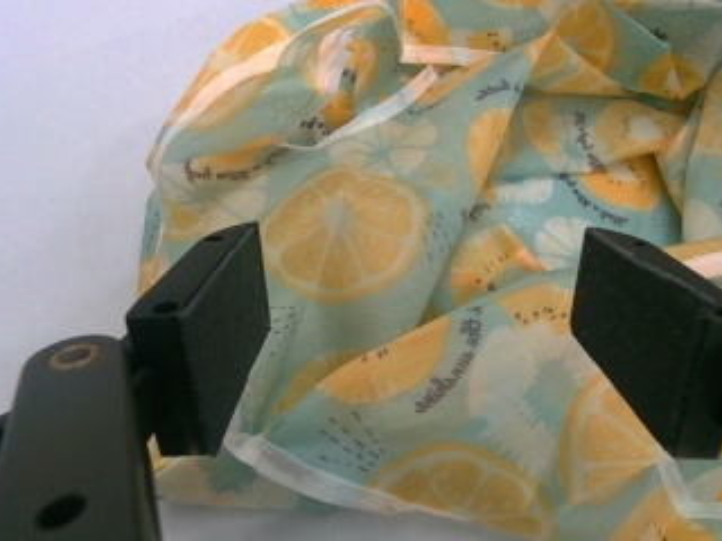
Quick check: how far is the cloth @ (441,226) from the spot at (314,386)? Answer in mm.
60 millimetres.
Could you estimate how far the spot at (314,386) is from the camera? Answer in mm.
130 millimetres.
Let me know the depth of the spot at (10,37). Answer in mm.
223 millimetres.
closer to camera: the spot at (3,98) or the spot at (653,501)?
The spot at (653,501).
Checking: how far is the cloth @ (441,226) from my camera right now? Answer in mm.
149 millimetres.
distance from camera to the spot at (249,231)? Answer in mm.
101 millimetres.
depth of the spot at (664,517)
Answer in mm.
143 millimetres.
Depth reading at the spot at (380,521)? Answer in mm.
146 millimetres.
